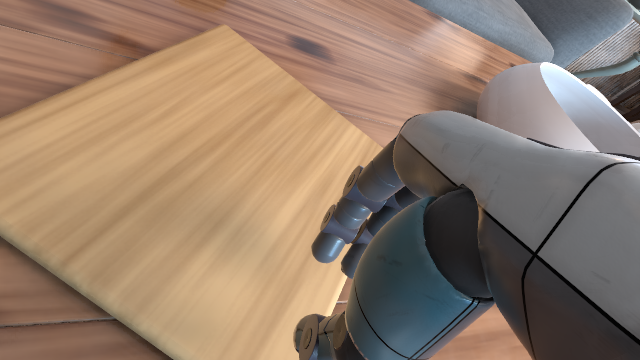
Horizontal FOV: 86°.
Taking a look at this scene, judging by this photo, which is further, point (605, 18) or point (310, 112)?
point (605, 18)

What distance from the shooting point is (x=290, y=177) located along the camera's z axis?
335 millimetres

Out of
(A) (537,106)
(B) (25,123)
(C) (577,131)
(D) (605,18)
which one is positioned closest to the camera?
(B) (25,123)

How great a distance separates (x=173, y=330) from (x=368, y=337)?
15.7 centimetres

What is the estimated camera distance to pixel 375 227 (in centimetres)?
22.2

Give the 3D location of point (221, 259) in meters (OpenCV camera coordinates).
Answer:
(-0.073, 0.059, 0.257)

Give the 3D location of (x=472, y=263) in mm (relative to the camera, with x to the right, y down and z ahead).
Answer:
(38, 21, 87)

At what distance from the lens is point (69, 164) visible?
0.243 meters

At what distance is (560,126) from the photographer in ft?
1.579

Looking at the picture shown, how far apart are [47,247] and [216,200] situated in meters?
0.111

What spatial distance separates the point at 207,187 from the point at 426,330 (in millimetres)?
226

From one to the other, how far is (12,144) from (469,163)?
0.283 m

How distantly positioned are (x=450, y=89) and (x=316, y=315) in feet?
2.128

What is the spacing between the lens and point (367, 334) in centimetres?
11.1

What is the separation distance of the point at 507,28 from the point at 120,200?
4.833ft

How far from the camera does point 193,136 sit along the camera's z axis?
0.307 meters

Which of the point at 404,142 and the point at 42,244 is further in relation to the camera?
the point at 42,244

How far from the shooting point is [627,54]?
295.1cm

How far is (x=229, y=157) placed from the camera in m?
0.313

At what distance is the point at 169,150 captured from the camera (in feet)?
0.943

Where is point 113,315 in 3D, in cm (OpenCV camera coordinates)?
(-12.7, 8.3, 21.3)

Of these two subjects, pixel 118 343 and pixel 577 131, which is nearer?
pixel 118 343

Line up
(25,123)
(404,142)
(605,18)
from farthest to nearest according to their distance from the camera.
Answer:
(605,18) > (25,123) > (404,142)
